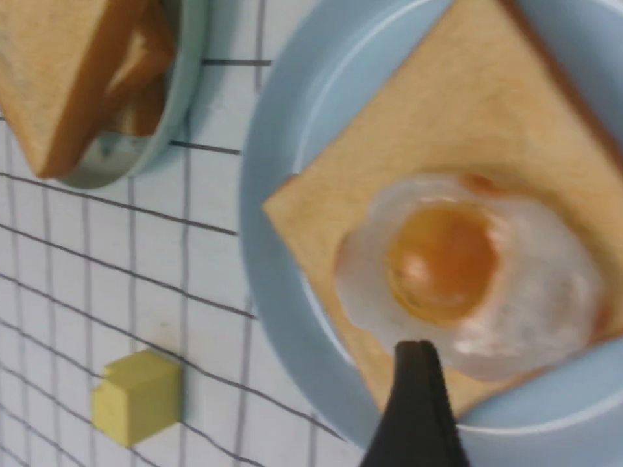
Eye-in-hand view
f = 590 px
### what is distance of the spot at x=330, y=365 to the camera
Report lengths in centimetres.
25.5

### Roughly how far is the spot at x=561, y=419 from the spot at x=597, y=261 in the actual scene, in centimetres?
6.3

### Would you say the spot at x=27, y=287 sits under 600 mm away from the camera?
yep

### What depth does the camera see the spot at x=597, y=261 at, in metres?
0.167

